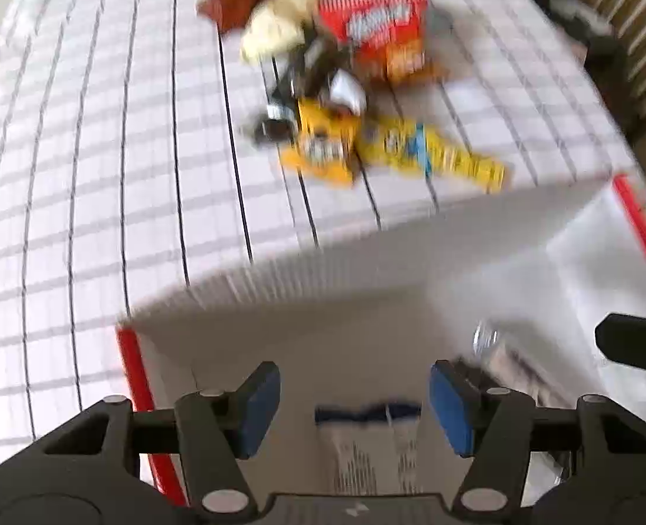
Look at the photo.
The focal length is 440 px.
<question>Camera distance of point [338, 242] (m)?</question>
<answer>About 0.196 metres from the camera.</answer>
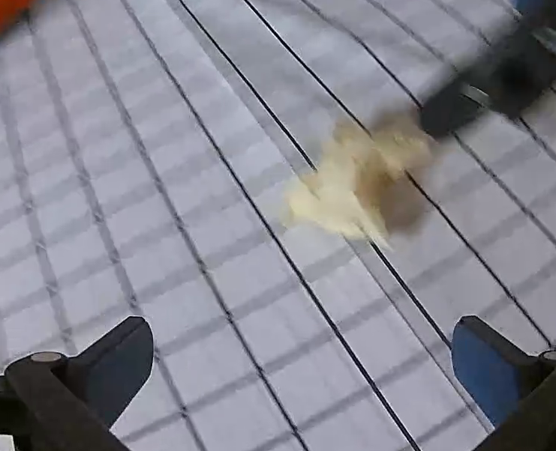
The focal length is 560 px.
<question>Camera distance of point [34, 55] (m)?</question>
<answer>About 0.491 metres from the camera.</answer>
